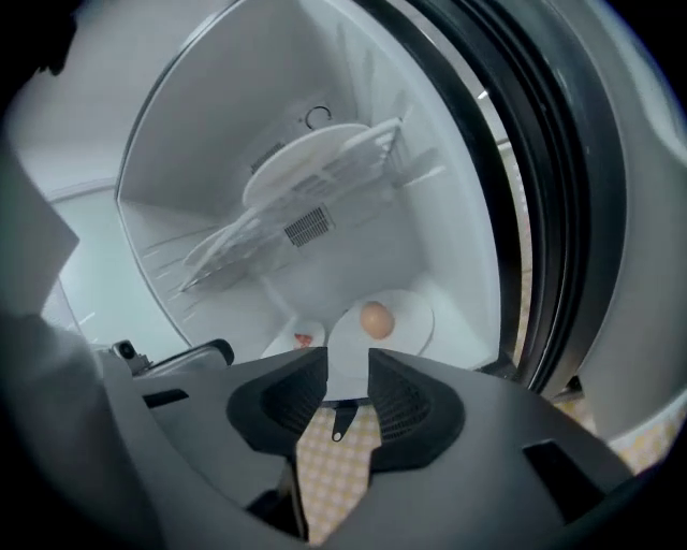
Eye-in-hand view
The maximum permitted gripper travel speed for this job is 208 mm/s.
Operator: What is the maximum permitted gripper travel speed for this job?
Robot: The maximum permitted gripper travel speed is 208 mm/s.
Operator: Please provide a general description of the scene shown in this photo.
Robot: The photo shows the pale interior of an open, refrigerator-like compartment, viewed through a wide-angle lens. White plates are placed inside, and a rounded, light brown item and a small reddish item can be seen towards the bottom. The dark jaws of a gripper are in the foreground, with a yellow and white checked surface visible below.
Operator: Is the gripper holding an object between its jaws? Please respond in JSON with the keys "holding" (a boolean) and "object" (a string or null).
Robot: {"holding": false, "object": null}
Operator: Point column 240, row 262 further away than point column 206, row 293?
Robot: yes
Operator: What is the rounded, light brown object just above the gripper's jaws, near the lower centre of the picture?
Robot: It appears to be an egg resting on a white plate.
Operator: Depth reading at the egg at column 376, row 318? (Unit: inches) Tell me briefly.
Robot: Close to 8.0 inches.
